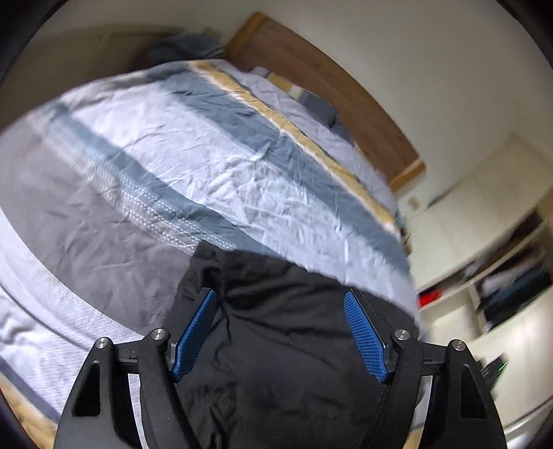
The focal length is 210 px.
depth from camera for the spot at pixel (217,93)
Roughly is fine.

Relative to the camera, the spot at pixel (217,93) sits at a depth of 72 cm.

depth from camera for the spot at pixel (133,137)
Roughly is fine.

Relative to the camera, the spot at pixel (133,137) sits at a depth of 35 cm.

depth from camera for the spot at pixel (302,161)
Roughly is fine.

Relative to the camera, the spot at pixel (302,161) sits at a depth of 84 cm.

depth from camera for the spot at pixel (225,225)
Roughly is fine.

Relative to the camera, the spot at pixel (225,225) sits at a depth of 41 cm.

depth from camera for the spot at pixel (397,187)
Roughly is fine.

Relative to the camera, the spot at pixel (397,187) sits at a depth of 168 cm.

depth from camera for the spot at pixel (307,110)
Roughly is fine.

Relative to the camera, the spot at pixel (307,110) sits at a depth of 120 cm.

